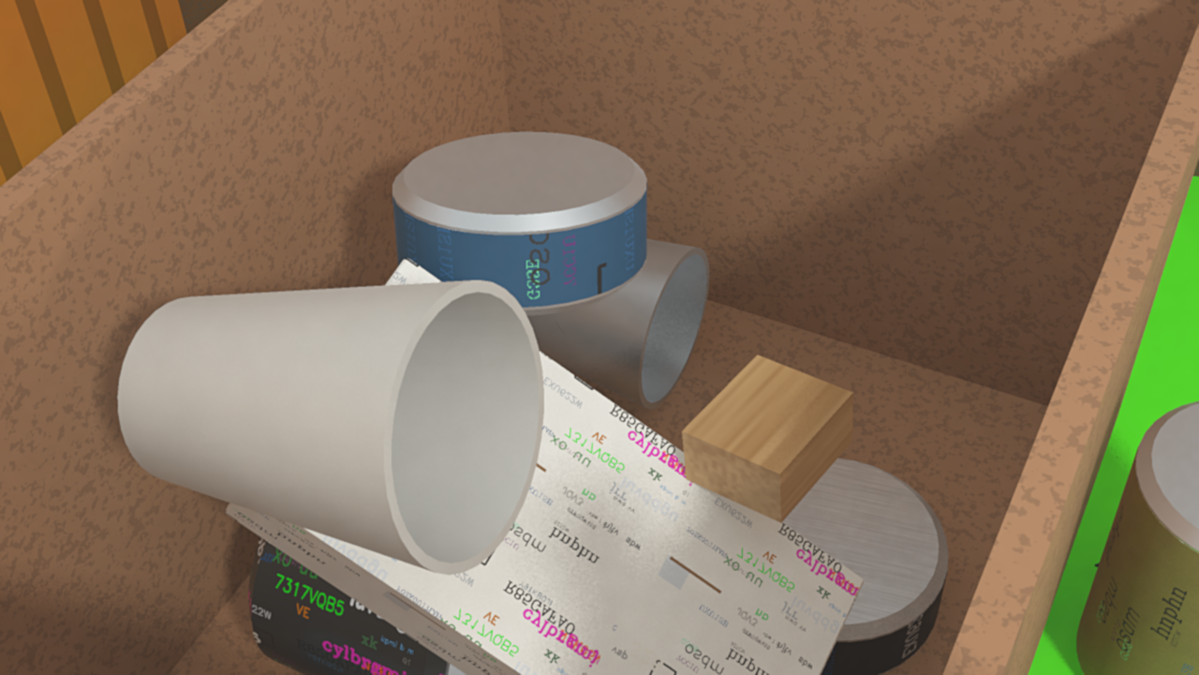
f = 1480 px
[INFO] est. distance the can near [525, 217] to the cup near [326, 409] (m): 0.125
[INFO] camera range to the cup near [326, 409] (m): 0.356
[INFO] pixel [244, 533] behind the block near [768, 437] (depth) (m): 0.121
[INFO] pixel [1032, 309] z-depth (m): 0.610
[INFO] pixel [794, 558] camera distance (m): 0.481
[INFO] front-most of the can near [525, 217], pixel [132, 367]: pixel [132, 367]
